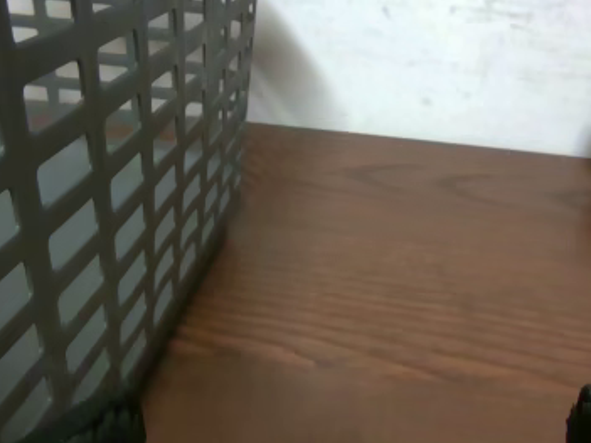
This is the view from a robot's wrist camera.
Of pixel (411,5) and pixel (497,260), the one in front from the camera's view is pixel (497,260).
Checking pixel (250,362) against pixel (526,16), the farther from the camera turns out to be pixel (526,16).
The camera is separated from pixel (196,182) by 30.3 centimetres.
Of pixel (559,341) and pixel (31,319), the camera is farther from pixel (559,341).
